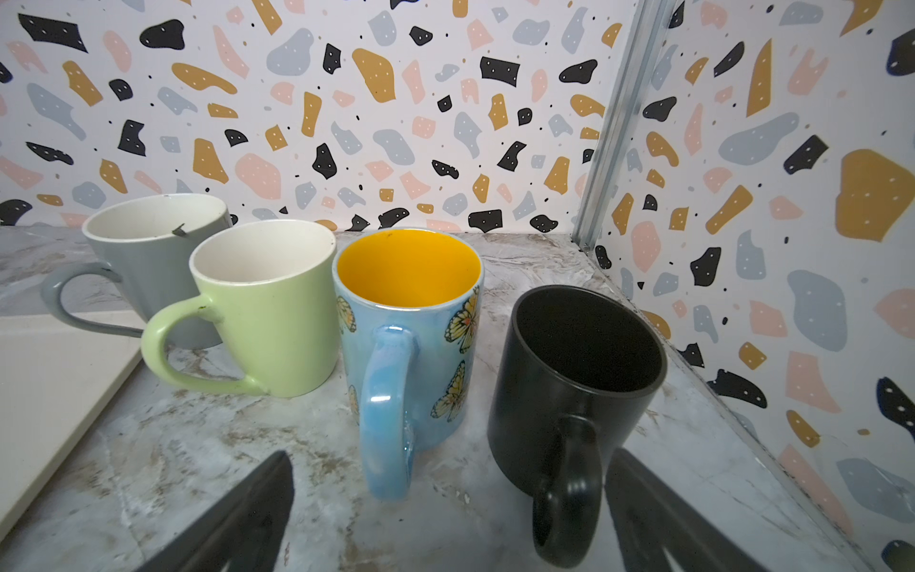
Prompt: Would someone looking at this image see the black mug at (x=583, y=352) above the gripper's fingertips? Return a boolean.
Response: True.

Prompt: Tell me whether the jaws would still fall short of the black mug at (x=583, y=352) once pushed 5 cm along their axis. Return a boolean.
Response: True

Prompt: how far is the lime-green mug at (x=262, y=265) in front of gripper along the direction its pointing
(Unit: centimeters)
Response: Around 14.4 cm to go.

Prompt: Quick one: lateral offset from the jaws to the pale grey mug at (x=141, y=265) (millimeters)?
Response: Probably 203 mm left.

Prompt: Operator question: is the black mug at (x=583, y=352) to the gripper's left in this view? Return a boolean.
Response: False

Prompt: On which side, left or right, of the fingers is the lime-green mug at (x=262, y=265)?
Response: I'm going with left.

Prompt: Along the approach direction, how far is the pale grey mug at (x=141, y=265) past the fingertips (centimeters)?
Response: That'd be 12.7 cm.

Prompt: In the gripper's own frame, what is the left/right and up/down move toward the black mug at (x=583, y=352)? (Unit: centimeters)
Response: Go 8.9 cm right and 4.9 cm down.

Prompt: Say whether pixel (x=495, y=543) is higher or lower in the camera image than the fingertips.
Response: In the camera image, pixel (x=495, y=543) appears lower than the fingertips.

